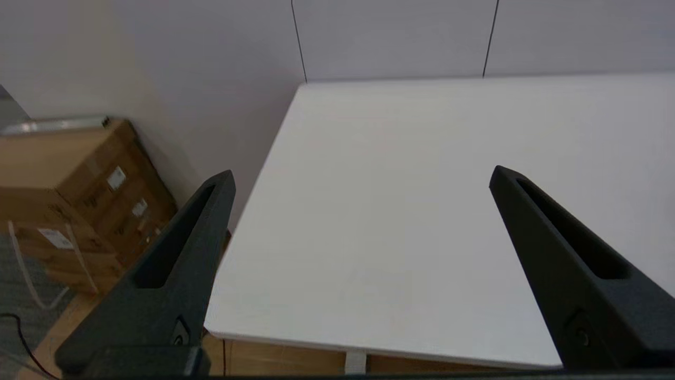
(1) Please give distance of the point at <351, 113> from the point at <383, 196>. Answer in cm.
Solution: 24 centimeters.
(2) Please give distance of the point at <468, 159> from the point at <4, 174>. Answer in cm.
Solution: 119 centimeters.
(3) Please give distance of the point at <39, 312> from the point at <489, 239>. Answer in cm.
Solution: 166 centimeters.
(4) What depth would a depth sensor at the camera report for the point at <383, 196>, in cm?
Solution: 52 centimeters.
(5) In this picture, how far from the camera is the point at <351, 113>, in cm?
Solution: 69 centimeters.
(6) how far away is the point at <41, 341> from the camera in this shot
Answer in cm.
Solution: 122 centimeters.
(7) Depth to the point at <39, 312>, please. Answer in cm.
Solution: 130 centimeters.
